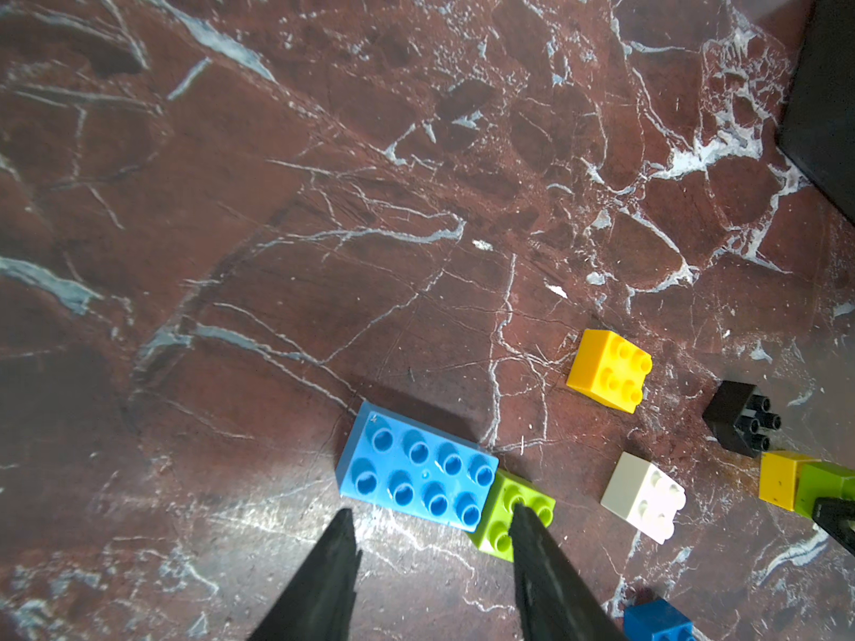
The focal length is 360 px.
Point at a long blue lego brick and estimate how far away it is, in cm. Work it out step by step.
Position in the image: (407, 468)
Endpoints: (346, 445), (486, 499)
Span in pixels = √((486 - 346)² + (499 - 445)²) = 150 px
Actual span ≈ 6.6 cm
Distance from the camera = focal length × actual span / span in pixels = 360 × 6.6 / 150 = 15.8 cm
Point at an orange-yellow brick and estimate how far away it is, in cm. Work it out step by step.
Position in the image: (611, 370)
Endpoints: (576, 357), (644, 380)
Span in pixels = √((644 - 576)² + (380 - 357)²) = 72 px
Actual span ≈ 3.6 cm
Distance from the camera = focal length × actual span / span in pixels = 360 × 3.6 / 72 = 18.0 cm
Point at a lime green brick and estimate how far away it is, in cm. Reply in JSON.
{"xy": [511, 490], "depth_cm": 16.3}
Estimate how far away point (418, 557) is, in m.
0.168
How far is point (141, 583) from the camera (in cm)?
13.1
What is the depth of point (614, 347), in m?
0.184
